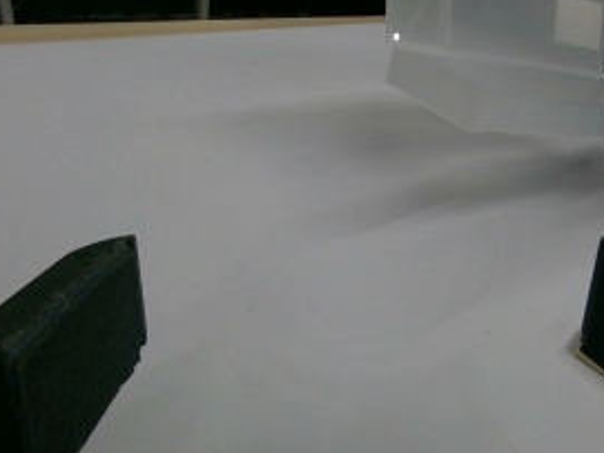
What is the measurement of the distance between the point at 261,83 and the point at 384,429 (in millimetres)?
281

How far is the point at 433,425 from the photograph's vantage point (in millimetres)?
171

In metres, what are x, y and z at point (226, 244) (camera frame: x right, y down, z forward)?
(-0.035, 0.008, 0.228)

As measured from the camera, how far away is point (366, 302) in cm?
21.3

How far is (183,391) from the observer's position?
0.548 ft

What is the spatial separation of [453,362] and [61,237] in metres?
0.175

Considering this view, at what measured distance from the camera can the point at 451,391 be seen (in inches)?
7.24

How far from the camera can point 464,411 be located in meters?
0.178

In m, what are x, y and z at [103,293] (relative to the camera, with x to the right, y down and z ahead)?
(-0.031, 0.010, 0.077)

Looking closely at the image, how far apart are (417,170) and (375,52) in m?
0.219

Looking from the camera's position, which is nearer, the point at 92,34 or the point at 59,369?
the point at 59,369

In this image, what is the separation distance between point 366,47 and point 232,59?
0.156 m

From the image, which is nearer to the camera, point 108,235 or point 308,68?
point 108,235

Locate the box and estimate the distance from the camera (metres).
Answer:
[507,45], 0.306 metres

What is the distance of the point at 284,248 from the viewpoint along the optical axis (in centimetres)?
23.2

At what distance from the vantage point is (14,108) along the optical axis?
28.8 cm

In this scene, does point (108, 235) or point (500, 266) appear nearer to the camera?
point (108, 235)

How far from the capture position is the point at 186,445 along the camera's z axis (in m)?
0.153
